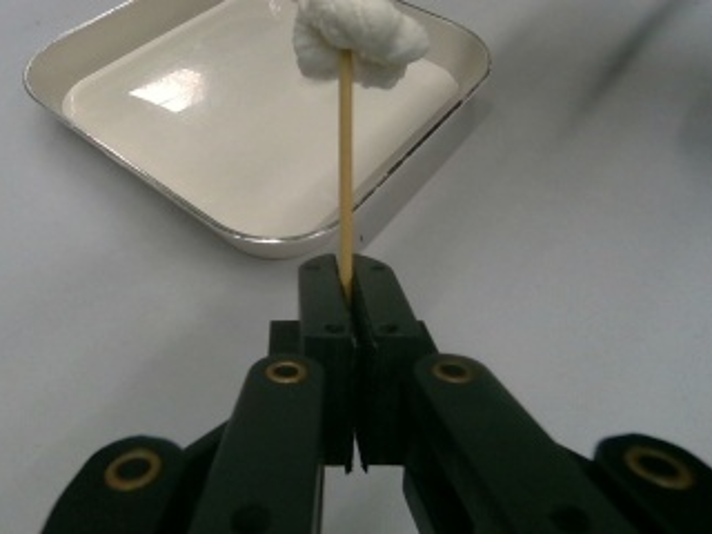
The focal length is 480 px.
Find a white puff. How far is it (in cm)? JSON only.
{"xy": [366, 27], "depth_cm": 9.6}
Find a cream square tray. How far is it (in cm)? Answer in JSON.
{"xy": [172, 81], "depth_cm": 21.1}
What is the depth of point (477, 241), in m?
0.165
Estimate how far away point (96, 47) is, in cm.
21.0
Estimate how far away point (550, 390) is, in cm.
13.6
